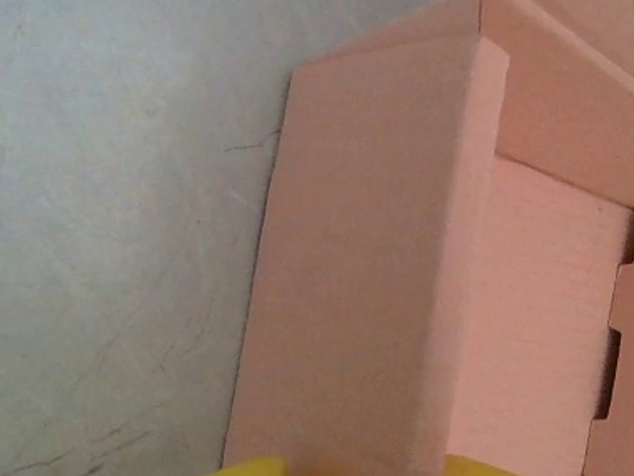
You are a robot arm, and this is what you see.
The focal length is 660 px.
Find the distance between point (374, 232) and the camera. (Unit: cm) About 8.5 cm.
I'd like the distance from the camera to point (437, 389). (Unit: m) Estimated at 0.077 m.
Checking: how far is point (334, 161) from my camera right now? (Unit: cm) It's 9.5 cm away.
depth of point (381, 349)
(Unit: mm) Looks like 81 mm.
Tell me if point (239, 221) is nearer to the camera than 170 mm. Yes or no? yes
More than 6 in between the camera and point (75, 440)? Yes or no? no
